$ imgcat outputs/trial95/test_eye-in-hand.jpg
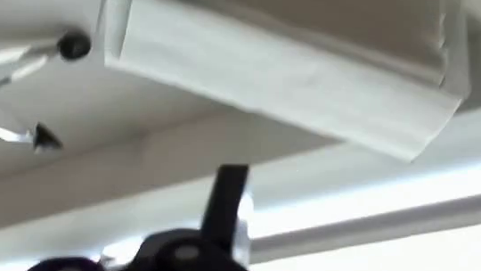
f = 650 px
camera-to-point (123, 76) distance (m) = 0.77
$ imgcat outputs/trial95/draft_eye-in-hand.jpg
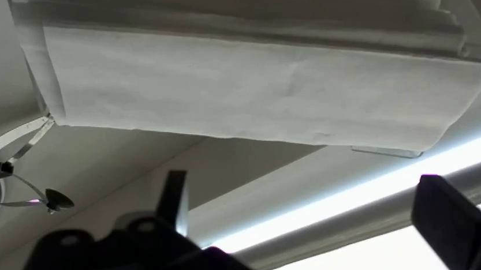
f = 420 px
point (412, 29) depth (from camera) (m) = 0.23
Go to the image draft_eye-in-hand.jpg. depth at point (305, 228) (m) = 0.50
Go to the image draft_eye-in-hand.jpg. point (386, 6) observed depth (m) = 0.25
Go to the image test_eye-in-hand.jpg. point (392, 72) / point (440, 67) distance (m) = 0.04
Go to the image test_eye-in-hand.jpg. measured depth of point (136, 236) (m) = 0.85
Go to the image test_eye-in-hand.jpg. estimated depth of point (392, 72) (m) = 0.44
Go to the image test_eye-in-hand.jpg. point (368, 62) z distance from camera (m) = 0.44
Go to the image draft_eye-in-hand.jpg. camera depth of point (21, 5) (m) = 0.21
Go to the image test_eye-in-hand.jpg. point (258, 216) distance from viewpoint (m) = 0.76
